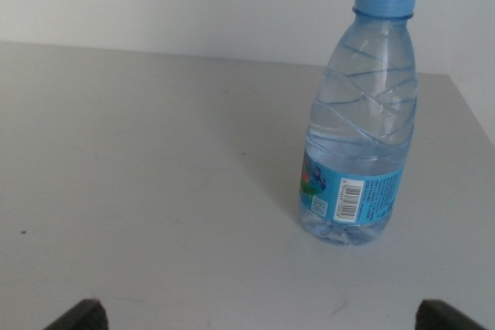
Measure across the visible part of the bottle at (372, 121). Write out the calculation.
True size ≈ 6.0 cm
Opposite edges: (311, 109), (412, 129)
Size in the image = sqrt((412 - 311)^2 + (129 - 109)^2) = 103 px
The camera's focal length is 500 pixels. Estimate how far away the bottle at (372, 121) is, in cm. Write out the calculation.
Distance from the camera = focal length * true size / size in the image = 500 * 6.0 / 103 = 29.1 cm
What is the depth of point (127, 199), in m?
0.38
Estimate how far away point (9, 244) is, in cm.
33.3
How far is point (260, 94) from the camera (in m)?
0.55
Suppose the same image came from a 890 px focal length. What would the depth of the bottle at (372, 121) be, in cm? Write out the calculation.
Distance from the camera = focal length * true size / size in the image = 890 * 6.0 / 103 = 51.8 cm
